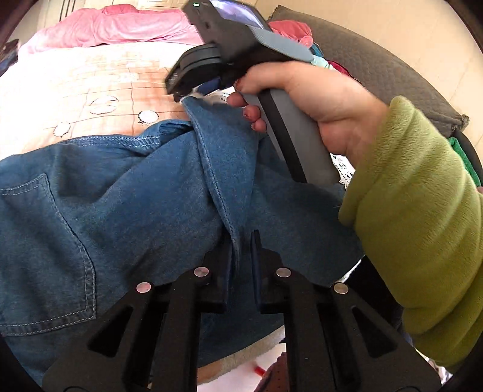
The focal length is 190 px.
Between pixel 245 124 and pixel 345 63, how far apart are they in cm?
149.4

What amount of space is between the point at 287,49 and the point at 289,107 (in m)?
0.046

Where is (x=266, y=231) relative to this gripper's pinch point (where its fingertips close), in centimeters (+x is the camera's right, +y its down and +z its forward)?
(2.0, -0.4, 1.1)

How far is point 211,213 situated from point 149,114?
0.525ft

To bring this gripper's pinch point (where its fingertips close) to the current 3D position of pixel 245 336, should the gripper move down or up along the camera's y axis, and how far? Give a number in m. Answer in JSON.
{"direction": "down", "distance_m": 0.059}

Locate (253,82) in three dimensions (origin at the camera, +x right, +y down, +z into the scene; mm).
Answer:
(9, -80, 118)

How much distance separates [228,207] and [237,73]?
0.099 m

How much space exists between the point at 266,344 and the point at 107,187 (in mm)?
167

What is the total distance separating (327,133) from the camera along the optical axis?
0.113 m

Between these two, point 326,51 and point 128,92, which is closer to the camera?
point 128,92

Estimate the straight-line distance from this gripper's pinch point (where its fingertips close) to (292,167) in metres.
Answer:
0.068

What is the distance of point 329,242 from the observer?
157 mm

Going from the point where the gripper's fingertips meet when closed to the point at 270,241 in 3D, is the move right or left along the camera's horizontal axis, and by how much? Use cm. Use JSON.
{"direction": "right", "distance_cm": 2.3}

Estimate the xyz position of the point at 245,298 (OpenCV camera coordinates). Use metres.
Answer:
(0.003, 0.070, 0.109)

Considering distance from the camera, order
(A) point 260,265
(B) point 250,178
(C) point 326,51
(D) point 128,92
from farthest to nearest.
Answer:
(C) point 326,51, (D) point 128,92, (B) point 250,178, (A) point 260,265

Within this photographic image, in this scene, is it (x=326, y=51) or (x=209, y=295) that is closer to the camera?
(x=209, y=295)

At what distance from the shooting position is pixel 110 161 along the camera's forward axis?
113mm

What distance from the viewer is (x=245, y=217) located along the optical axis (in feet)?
0.457

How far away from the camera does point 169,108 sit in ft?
0.709

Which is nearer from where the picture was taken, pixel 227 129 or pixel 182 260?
pixel 182 260

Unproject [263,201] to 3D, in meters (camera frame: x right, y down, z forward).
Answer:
(0.019, 0.008, 0.154)

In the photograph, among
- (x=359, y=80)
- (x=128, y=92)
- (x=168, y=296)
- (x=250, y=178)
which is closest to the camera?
(x=168, y=296)

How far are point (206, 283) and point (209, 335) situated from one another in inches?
2.06

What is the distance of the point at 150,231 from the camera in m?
0.105

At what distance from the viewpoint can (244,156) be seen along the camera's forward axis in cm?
16.1

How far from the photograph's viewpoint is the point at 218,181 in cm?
13.2

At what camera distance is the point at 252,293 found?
113mm
